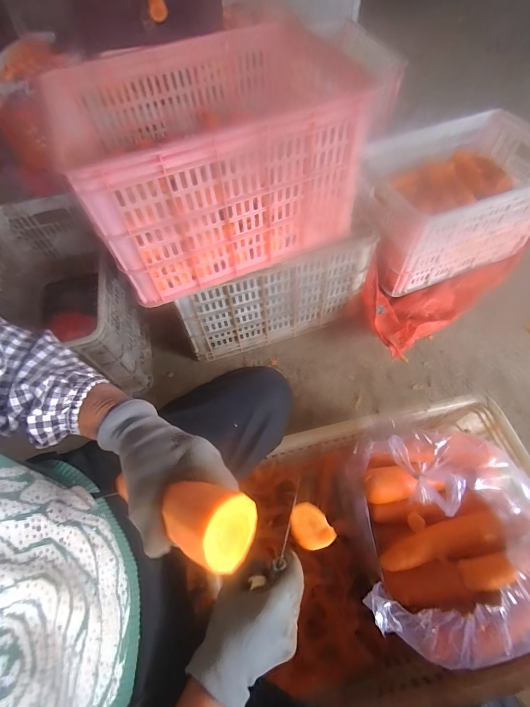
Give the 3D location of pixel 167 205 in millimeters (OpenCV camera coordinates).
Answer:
(-148, -227, 506)

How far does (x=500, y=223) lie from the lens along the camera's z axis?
83.7 cm

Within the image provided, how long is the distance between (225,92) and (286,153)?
0.345 meters

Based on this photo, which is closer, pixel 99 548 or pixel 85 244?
pixel 99 548

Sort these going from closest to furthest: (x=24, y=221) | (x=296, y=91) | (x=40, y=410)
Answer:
(x=40, y=410) < (x=296, y=91) < (x=24, y=221)

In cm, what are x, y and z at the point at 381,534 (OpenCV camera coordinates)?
(16.9, 26.3, 47.0)

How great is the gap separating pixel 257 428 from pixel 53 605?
0.273m

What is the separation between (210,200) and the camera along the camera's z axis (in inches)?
20.78

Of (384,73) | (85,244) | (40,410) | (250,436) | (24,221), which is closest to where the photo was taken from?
(40,410)

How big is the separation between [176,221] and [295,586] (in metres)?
0.509

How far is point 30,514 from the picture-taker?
0.758 feet

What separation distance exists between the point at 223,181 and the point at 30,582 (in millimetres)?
517

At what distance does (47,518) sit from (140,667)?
0.222 metres

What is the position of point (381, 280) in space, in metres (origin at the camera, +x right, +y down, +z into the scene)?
(0.334, -0.208, 0.929)

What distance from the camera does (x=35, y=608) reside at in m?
0.210

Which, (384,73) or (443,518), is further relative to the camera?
(384,73)

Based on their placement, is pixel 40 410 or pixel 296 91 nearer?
pixel 40 410

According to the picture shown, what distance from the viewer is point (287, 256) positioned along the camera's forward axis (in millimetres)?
696

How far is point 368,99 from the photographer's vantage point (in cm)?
50.4

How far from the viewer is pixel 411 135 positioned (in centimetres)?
100.0

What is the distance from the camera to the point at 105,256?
0.733 meters

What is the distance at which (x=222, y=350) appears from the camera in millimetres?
885

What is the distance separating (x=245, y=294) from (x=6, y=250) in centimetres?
66.0
